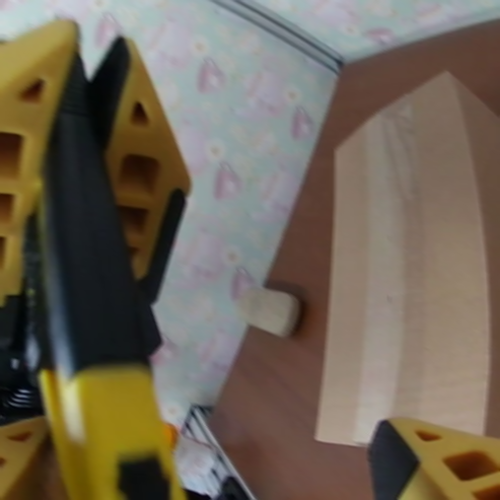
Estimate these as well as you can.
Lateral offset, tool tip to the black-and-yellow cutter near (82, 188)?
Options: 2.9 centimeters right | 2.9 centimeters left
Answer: 2.9 centimeters left
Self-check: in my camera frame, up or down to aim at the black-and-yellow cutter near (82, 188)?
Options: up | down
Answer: up
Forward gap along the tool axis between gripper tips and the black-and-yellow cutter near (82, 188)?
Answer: 1.3 centimeters.
